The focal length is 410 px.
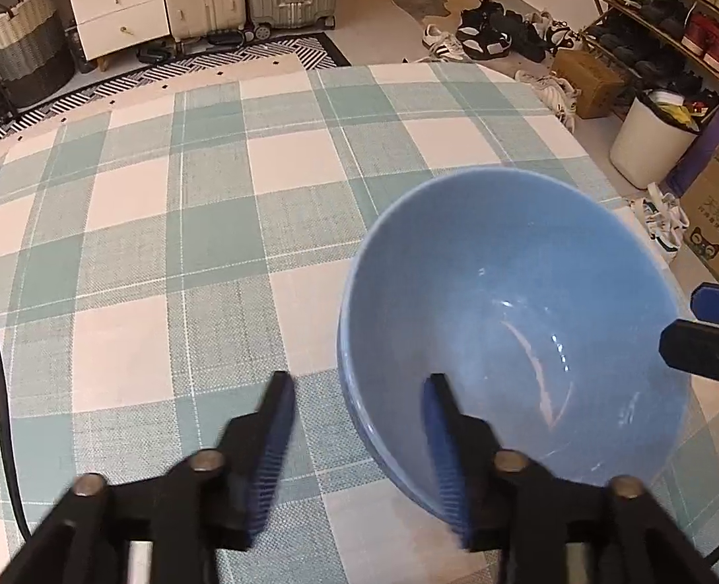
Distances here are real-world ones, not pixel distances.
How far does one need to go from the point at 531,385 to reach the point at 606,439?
66 millimetres

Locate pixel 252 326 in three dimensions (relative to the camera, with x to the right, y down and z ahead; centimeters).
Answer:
(-8.5, 2.8, 31.4)

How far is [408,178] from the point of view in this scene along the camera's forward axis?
414 millimetres

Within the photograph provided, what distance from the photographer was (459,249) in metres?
0.250

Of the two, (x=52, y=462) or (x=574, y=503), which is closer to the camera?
(x=574, y=503)

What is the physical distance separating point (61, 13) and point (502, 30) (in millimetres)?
2166

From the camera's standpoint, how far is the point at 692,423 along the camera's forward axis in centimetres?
29.1

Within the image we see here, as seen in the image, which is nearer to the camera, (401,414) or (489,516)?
(489,516)

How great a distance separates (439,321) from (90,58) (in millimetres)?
2027

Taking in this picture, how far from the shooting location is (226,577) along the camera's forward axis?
0.214 metres

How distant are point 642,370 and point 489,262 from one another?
129mm

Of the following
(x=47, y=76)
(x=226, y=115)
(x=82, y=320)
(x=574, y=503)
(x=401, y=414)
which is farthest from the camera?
(x=47, y=76)

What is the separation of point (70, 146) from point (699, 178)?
1756 mm

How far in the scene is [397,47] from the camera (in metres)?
1.671

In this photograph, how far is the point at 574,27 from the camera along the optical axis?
1.768 metres

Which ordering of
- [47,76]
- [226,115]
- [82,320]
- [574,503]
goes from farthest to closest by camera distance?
[47,76]
[226,115]
[82,320]
[574,503]

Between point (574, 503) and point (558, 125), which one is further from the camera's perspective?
point (558, 125)

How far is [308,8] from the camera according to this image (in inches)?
62.41

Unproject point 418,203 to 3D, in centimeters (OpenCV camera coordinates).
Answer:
(3.3, -4.9, 22.2)

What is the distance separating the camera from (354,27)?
69.44 inches

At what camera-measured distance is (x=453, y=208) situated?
9.28 inches

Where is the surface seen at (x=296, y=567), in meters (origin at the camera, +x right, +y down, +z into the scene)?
(-0.042, 0.185, 0.225)

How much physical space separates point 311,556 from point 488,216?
0.831 ft
